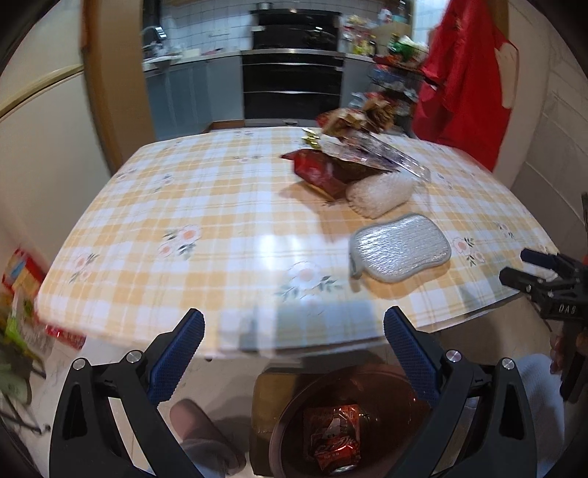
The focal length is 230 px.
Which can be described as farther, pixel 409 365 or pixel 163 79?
pixel 163 79

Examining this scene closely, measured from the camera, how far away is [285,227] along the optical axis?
0.308 m

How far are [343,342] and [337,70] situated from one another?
209.7cm

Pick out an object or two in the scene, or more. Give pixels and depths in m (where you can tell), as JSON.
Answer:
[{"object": "white foam sleeve", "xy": [380, 193], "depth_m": 0.297}, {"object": "black oven", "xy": [294, 74], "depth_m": 1.565}, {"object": "checked table", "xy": [206, 206], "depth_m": 0.337}, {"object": "red cloth", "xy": [463, 74]}, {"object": "dark bin", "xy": [353, 423]}]

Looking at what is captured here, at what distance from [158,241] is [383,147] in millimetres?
398

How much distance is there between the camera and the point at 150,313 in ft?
0.692

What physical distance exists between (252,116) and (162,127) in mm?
1019

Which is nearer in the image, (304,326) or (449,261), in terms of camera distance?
(304,326)

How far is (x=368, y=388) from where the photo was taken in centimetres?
31.5

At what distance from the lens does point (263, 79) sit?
1599mm

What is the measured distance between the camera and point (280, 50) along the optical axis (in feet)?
4.525

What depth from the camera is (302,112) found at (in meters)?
1.862

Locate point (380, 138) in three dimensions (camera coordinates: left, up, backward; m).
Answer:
(-0.263, 0.315, -0.584)

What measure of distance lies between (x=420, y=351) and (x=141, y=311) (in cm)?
26.6

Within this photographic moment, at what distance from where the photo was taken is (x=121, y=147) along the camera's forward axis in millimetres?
699

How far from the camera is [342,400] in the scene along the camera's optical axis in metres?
0.323

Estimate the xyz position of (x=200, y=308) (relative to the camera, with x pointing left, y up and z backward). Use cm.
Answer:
(9.8, -6.8, -22.2)

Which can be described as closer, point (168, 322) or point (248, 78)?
point (168, 322)
